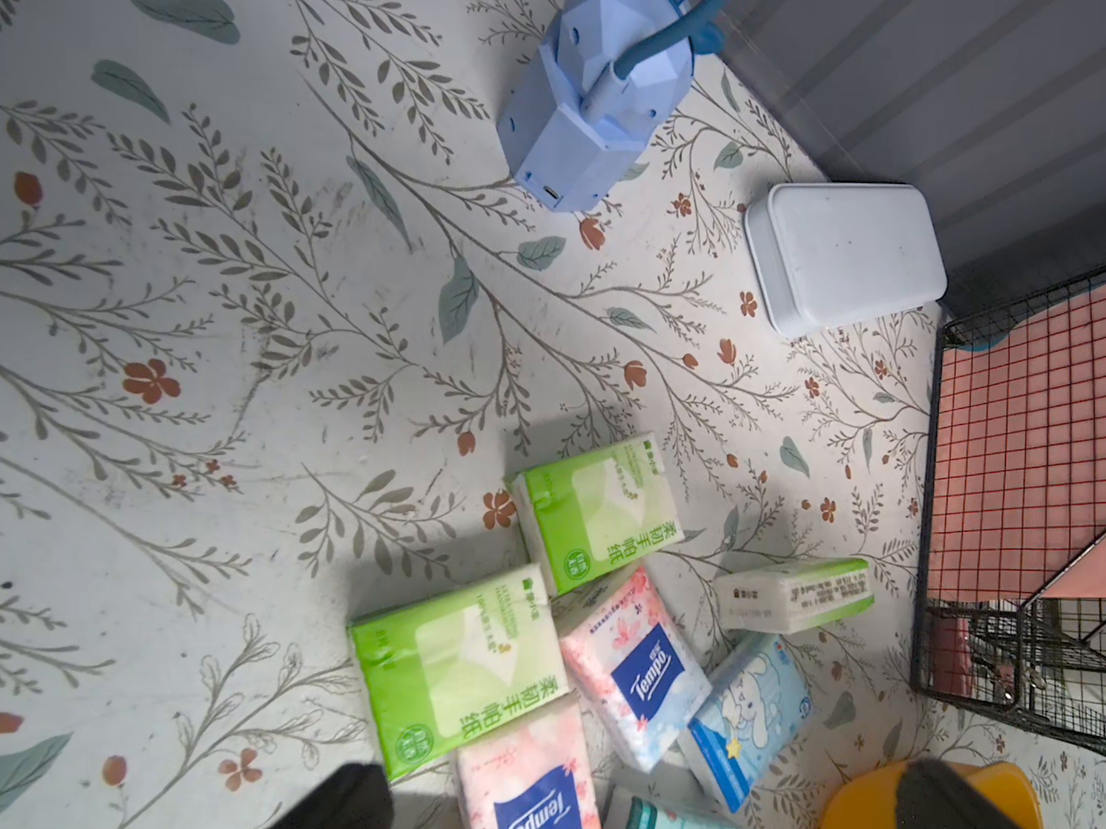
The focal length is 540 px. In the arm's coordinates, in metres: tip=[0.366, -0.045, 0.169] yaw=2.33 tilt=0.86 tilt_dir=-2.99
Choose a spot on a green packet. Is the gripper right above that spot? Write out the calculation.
Green packet: pixel (459, 658)
Where the gripper would land: (443, 695)
Offset right in the picture ≈ 0.005 m
Offset up in the picture ≈ 0.012 m
Picture right, in the arm's axes = (cos(yaw), sin(yaw)) = (cos(2.33), sin(2.33)) = (-0.688, 0.725)
Picture up, in the arm's axes = (-sin(yaw), cos(yaw)) = (-0.725, -0.688)
Move = offset right × picture right + offset up × picture up = 0.005 × (-0.688, 0.725) + 0.012 × (-0.725, -0.688) = (-0.012, -0.005) m
Target = tip + move = (0.366, -0.045) + (-0.012, -0.005) = (0.354, -0.050) m
Length of the move = √((-0.012)² + (-0.005)²) = 0.013 m
Lined up (within 0.02 m)? 0.013 < 0.02, so yes
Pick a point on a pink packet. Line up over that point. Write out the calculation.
Pink packet: pixel (524, 772)
Where the gripper would land: (443, 695)
Offset right in the picture ≈ 0.033 m
Offset up in the picture ≈ -0.030 m
Picture right, in the arm's axes = (cos(yaw), sin(yaw)) = (cos(2.33), sin(2.33)) = (-0.688, 0.725)
Picture up, in the arm's axes = (-sin(yaw), cos(yaw)) = (-0.725, -0.688)
Move = offset right × picture right + offset up × picture up = 0.033 × (-0.688, 0.725) + (-0.030) × (-0.725, -0.688) = (-0.001, 0.045) m
Target = tip + move = (0.366, -0.045) + (-0.001, 0.045) = (0.365, 0.000) m
Length of the move = √((-0.001)² + 0.045²) = 0.045 m
Lined up already (within 0.02 m)? 0.045 ≥ 0.02, so no
